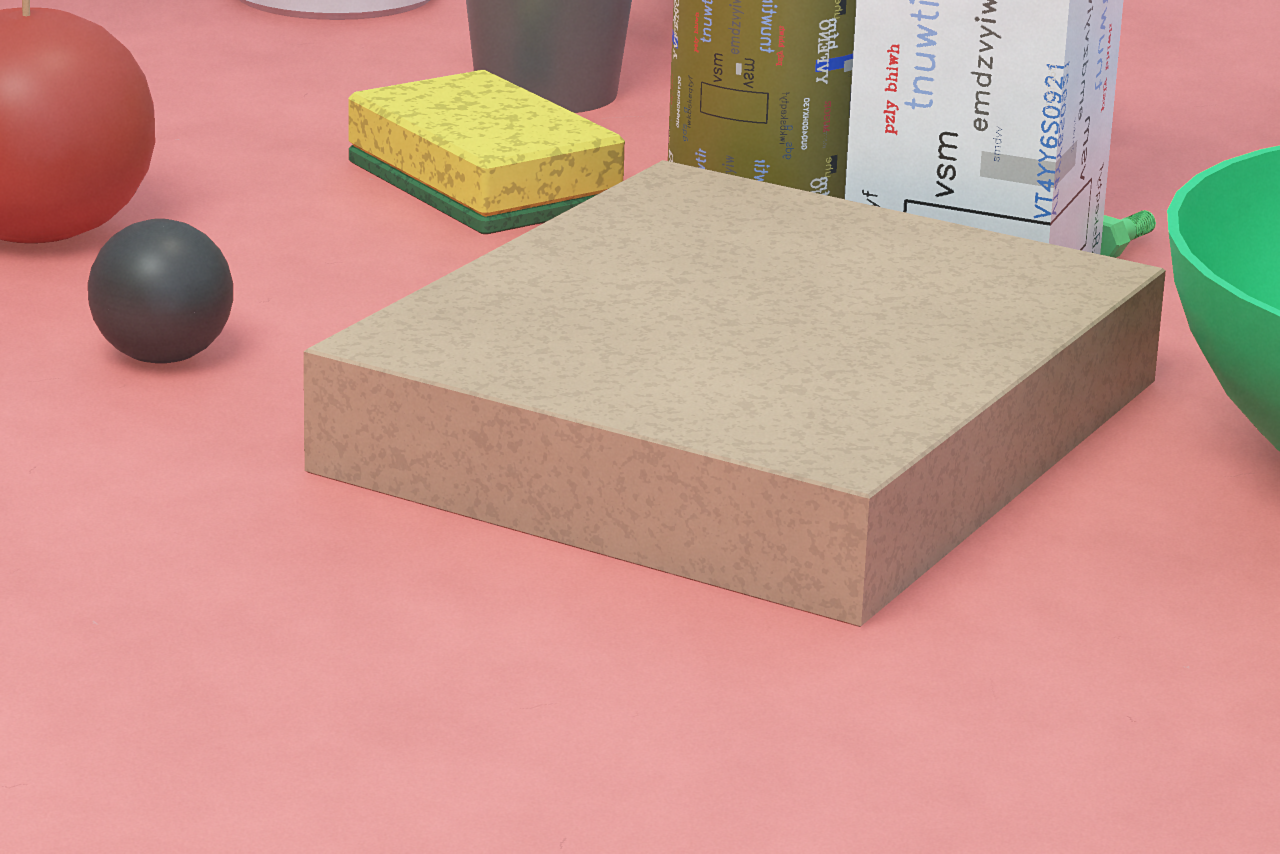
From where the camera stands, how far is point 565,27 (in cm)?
121.1

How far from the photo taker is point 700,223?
101.5 centimetres

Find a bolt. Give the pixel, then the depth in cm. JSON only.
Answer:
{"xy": [1124, 231], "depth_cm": 110.3}

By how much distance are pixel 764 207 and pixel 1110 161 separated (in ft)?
0.704

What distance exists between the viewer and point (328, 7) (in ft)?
4.344

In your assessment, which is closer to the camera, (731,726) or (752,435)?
(731,726)

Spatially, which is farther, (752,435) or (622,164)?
(622,164)

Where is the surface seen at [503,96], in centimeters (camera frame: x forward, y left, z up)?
(116.3, 4.7, 11.5)

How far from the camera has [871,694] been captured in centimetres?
81.7

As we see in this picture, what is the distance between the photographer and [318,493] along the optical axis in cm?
91.5

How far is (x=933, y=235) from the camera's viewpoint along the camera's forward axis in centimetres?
101.2

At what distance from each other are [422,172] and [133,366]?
0.170 m

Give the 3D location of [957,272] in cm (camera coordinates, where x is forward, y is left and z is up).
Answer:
(98.3, -9.3, 4.5)

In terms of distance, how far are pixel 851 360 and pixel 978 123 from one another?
143mm

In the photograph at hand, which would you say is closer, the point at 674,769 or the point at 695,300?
the point at 674,769

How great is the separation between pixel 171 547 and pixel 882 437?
0.188 m

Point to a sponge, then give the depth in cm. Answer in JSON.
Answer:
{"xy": [482, 149], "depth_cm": 110.9}

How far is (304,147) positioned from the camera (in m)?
1.184

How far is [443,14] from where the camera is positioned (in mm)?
1342
